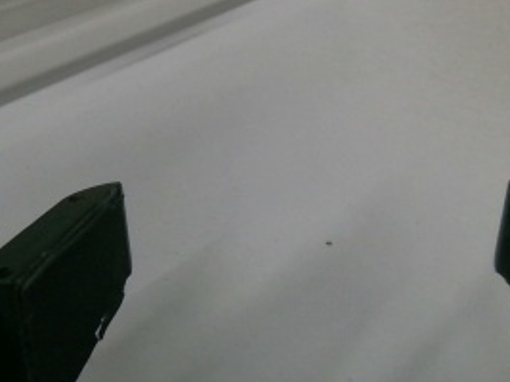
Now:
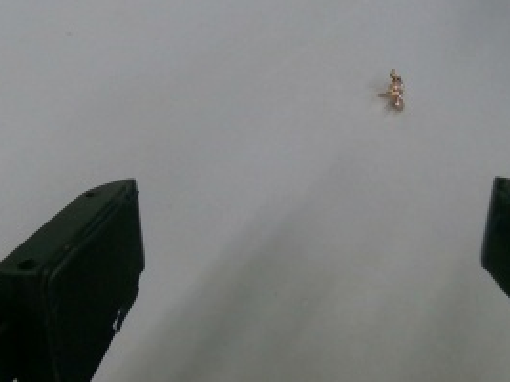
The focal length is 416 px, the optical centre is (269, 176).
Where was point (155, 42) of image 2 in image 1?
out of view
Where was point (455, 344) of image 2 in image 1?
out of view
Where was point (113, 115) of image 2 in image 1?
out of view
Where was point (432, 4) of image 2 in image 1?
out of view
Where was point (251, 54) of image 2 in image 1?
out of view
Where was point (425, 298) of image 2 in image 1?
out of view
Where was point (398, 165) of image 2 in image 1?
out of view
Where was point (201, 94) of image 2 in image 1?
out of view
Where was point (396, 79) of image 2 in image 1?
out of view
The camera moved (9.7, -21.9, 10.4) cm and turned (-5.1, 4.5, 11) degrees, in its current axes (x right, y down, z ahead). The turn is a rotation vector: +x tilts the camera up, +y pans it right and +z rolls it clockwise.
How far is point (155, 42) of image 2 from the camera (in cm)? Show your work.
Same point in image 1: out of view, so can't triangulate
Depth by eye ≈ 19.8 cm
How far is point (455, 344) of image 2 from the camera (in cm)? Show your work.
Same point in image 1: out of view, so can't triangulate
Depth by eye ≈ 13.6 cm
